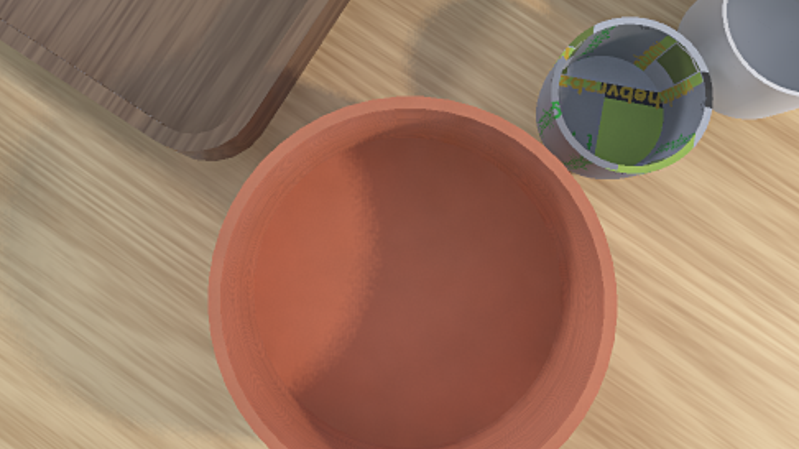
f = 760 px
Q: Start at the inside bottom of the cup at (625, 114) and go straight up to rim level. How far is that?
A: 4.0 centimeters
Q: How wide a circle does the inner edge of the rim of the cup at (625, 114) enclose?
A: 5.5 centimeters
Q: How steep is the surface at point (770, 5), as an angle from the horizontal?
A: 0 degrees
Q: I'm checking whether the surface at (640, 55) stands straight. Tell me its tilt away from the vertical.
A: 4 degrees
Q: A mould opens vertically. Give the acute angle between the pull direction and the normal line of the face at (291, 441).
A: 89 degrees
